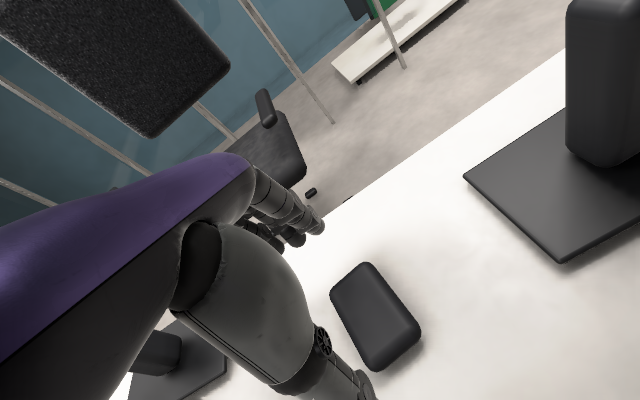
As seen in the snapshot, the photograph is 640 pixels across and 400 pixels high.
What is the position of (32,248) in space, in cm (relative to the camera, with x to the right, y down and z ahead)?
(-7.6, 1.3, 7.6)

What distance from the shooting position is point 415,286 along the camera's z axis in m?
0.326

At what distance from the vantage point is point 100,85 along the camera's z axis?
3.416ft

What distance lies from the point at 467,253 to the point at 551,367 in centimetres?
11.5

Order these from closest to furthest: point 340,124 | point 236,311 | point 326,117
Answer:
point 236,311, point 340,124, point 326,117

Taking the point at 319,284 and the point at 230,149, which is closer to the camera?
the point at 319,284

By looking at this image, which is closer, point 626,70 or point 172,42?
point 626,70

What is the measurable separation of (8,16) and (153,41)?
1.265ft

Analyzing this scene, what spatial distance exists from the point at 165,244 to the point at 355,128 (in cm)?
181.5

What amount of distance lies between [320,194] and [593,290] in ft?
4.771

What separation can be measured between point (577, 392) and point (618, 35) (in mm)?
249

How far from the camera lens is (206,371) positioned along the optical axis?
0.410 m

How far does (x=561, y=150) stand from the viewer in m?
0.302

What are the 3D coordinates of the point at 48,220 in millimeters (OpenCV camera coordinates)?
(-82, 6, 87)

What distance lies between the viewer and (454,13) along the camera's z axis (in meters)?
1.917

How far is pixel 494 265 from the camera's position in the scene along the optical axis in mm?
293

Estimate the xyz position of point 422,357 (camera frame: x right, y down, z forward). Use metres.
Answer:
(0.101, 0.155, 0.284)

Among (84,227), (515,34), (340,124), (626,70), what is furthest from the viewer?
(340,124)

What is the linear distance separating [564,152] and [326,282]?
310mm

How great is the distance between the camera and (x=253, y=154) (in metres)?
1.160

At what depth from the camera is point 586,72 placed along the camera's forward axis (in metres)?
0.214

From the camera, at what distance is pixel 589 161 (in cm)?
27.4

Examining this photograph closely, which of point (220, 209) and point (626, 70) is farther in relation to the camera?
point (626, 70)
